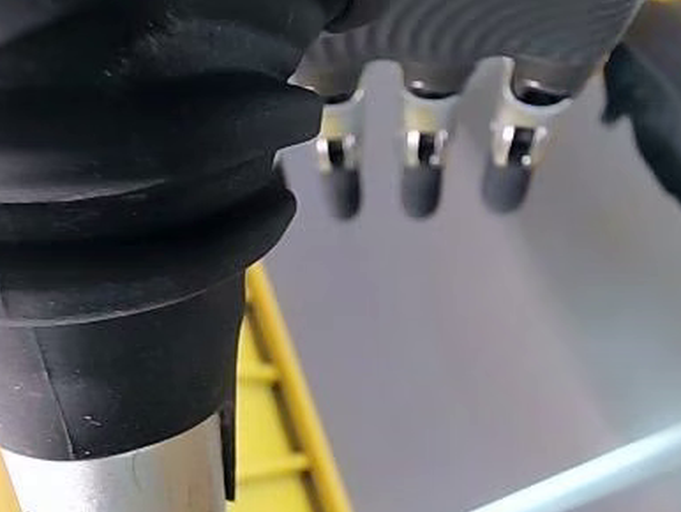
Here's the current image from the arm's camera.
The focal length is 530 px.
<question>Please report the distance between the lens and the point at x=265, y=219. A rough figure will do.</question>
<answer>7 centimetres</answer>
<question>The point at x=50, y=414 — depth? A rough figure will do.</question>
<answer>7 centimetres</answer>
<question>What's the distance from my viewpoint to the point at x=434, y=45? A rough figure will do.</question>
<answer>11 centimetres</answer>
